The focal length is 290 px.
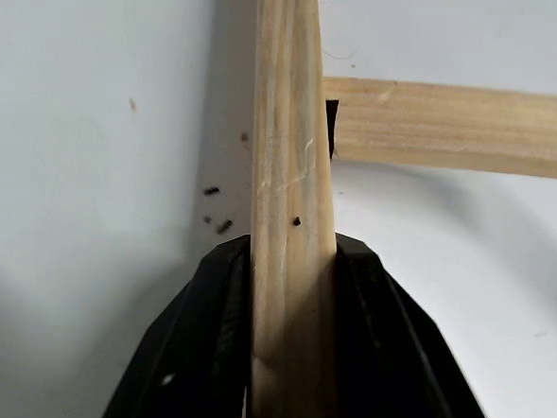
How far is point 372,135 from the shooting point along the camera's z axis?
0.331ft

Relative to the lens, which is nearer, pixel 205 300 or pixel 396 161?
pixel 205 300

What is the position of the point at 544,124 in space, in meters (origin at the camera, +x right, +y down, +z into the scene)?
(0.095, -0.030, 0.102)

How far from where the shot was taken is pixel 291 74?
0.098 meters

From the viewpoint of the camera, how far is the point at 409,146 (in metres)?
0.100

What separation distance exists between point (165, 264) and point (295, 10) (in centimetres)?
10.2

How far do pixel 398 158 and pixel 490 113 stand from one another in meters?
0.036

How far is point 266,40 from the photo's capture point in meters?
0.104

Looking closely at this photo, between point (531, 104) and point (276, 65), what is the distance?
3.72 inches

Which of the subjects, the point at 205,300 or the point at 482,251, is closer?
the point at 205,300

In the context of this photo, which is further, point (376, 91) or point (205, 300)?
point (376, 91)

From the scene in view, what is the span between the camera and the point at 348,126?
10.2cm

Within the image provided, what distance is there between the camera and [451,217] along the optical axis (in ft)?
0.399

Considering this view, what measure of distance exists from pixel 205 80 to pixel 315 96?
0.059m

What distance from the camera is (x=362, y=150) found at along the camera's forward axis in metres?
0.101

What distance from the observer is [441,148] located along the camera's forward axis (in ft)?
0.325

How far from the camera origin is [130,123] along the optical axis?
12.0 centimetres

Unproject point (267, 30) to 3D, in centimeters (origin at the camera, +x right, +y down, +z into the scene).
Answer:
(-0.4, -6.3, 10.5)

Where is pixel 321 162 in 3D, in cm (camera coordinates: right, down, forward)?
(1.3, -1.4, 8.7)

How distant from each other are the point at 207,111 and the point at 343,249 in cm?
8.6

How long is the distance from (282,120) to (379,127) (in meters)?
0.036
